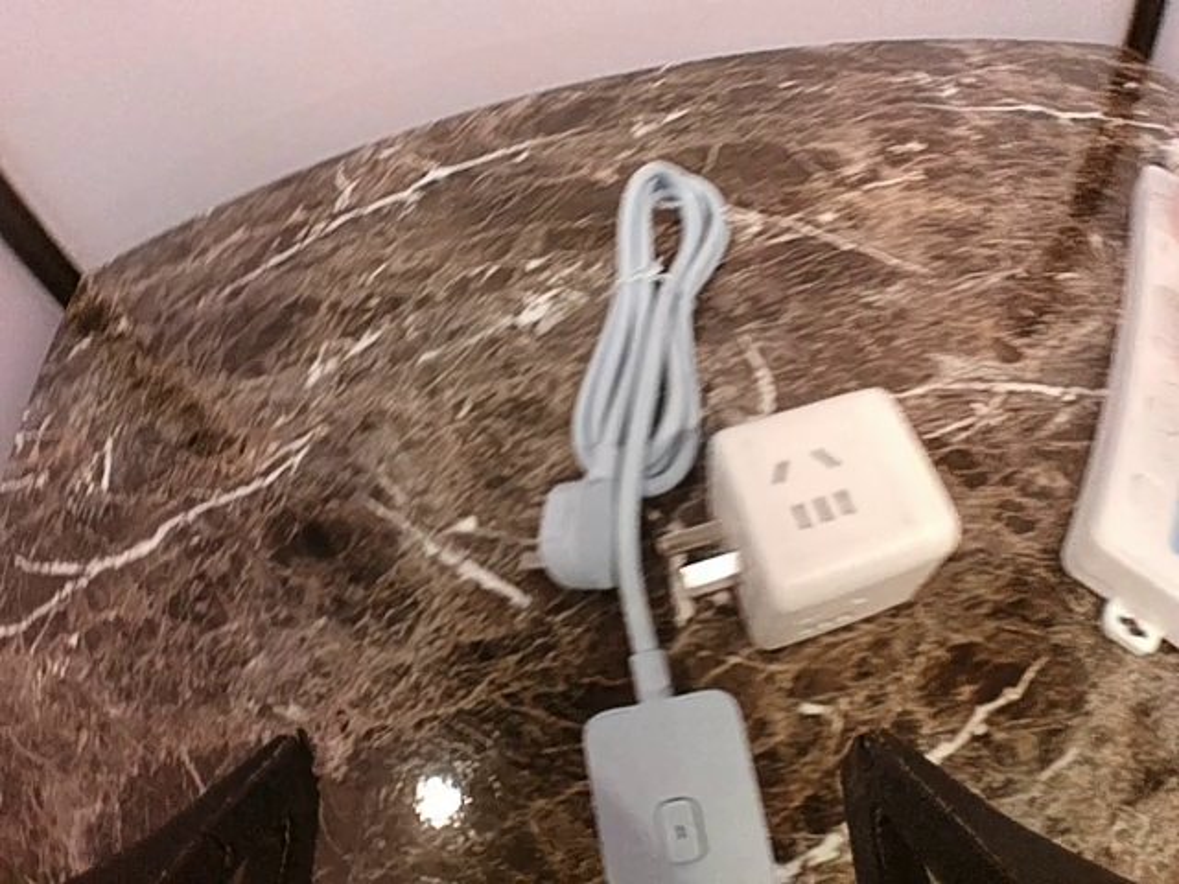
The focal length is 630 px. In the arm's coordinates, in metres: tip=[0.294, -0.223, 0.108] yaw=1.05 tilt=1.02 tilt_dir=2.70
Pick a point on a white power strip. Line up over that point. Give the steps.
White power strip: pixel (1124, 477)
Spot straight below the gripper: (624, 796)
Gap right in the picture ≈ 0.185 m
Gap up in the picture ≈ 0.073 m
Picture right, in the arm's axes = (cos(yaw), sin(yaw)) = (cos(1.05), sin(1.05)) = (0.498, 0.867)
Picture up, in the arm's axes = (-sin(yaw), cos(yaw)) = (-0.867, 0.498)
Move = gap right × picture right + gap up × picture up = 0.185 × (0.498, 0.867) + 0.073 × (-0.867, 0.498) = (0.029, 0.197) m
Goal = tip + move = (0.294, -0.223) + (0.029, 0.197) = (0.323, -0.026) m
Distance to move = √(0.029² + 0.197²) = 0.199 m
Lined up before the move (within 0.02 m)? 0.199 ≥ 0.02, so no
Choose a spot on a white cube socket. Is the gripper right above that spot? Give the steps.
White cube socket: pixel (833, 507)
Spot straight below the gripper: (624, 796)
Gap right in the picture ≈ 0.060 m
Gap up in the picture ≈ 0.066 m
Picture right, in the arm's axes = (cos(yaw), sin(yaw)) = (cos(1.05), sin(1.05)) = (0.498, 0.867)
Picture up, in the arm's axes = (-sin(yaw), cos(yaw)) = (-0.867, 0.498)
Move = gap right × picture right + gap up × picture up = 0.060 × (0.498, 0.867) + 0.066 × (-0.867, 0.498) = (-0.027, 0.085) m
Goal = tip + move = (0.294, -0.223) + (-0.027, 0.085) = (0.267, -0.138) m
Distance to move = √((-0.027)² + 0.085²) = 0.089 m
Lined up (within 0.02 m)? 0.089 ≥ 0.02, so no
